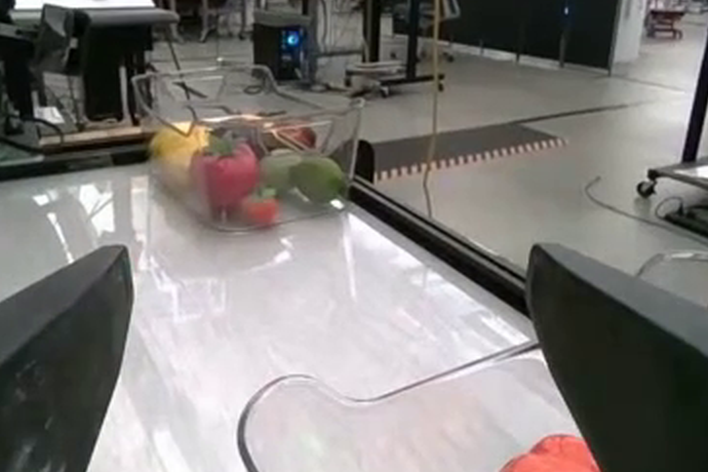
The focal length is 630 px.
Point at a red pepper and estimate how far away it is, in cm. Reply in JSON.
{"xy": [221, 164], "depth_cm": 57.2}
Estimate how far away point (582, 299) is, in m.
0.090
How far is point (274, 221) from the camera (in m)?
0.595
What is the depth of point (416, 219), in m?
0.564
